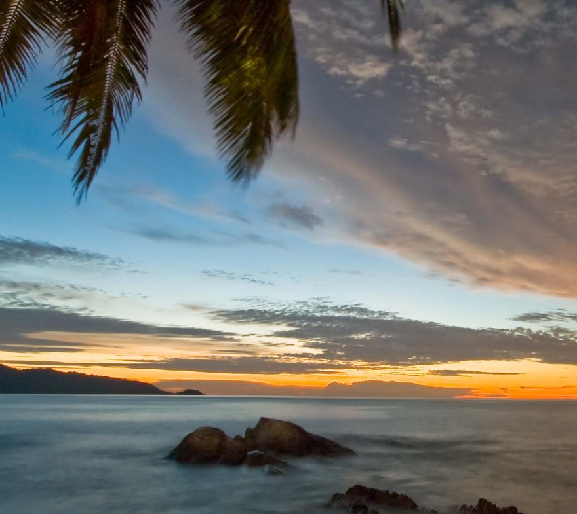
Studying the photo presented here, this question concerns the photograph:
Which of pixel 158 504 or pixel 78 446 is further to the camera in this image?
pixel 78 446

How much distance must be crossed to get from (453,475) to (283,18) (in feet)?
61.7

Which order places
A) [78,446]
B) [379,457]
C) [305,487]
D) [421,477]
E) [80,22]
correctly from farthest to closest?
[78,446] → [379,457] → [421,477] → [305,487] → [80,22]

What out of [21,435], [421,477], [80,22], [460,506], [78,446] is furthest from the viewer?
[21,435]

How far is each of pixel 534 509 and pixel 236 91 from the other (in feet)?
43.1

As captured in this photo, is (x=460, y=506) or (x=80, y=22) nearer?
(x=80, y=22)

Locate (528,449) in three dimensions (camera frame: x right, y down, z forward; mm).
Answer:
(13460, 10658, 32013)

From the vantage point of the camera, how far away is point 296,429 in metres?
23.2

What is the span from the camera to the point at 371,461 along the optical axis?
80.8ft

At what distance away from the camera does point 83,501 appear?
1618 centimetres

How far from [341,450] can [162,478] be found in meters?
8.56

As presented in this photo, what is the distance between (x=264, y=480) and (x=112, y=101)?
12740 mm

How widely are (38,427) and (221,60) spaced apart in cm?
4755

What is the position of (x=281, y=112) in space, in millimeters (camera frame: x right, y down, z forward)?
(-98, -2340, 8964)

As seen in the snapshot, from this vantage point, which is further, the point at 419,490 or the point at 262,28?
the point at 419,490

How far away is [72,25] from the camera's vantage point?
8.12 m

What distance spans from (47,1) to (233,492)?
42.7 ft

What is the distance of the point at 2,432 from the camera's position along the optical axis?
140 feet

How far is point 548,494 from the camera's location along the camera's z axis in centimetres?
1742

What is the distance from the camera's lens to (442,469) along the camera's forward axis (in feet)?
75.7

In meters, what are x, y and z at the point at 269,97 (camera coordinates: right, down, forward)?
(-0.28, -2.47, 8.60)

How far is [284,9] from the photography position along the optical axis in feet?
26.1

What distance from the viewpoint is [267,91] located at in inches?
335
